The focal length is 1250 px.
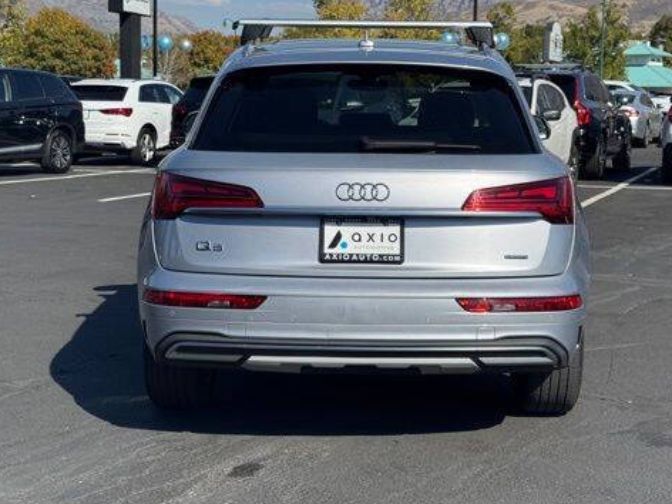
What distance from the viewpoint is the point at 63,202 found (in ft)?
53.2

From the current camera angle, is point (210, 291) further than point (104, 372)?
No

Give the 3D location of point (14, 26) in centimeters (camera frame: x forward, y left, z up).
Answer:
(5805, 1482, 1042)

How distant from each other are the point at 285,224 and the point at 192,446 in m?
1.11

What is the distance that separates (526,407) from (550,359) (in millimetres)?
808

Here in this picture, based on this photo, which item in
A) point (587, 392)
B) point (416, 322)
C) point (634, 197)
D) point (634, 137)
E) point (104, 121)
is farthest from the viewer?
point (634, 137)

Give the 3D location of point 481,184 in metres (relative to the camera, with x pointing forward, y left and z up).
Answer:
(5.02, -0.58, 0.27)

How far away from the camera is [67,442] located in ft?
18.1

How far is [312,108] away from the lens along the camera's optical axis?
17.9 feet

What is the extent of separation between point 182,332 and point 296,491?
82cm

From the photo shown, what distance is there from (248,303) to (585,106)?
1511 centimetres

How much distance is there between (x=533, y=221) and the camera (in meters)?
5.10

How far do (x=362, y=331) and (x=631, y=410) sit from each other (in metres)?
1.78

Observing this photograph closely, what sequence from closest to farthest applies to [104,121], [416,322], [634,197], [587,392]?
[416,322]
[587,392]
[634,197]
[104,121]

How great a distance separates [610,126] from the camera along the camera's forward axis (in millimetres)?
20856

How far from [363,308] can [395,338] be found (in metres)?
0.17

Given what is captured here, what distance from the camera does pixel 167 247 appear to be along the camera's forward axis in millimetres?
5204

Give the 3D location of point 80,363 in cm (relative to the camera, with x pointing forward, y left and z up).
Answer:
(704, 143, -62)

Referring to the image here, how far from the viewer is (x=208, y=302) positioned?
5082mm

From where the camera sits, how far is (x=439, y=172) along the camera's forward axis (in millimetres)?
5006

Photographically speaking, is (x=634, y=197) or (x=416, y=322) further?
(x=634, y=197)

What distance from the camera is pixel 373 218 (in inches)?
198

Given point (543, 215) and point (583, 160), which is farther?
point (583, 160)
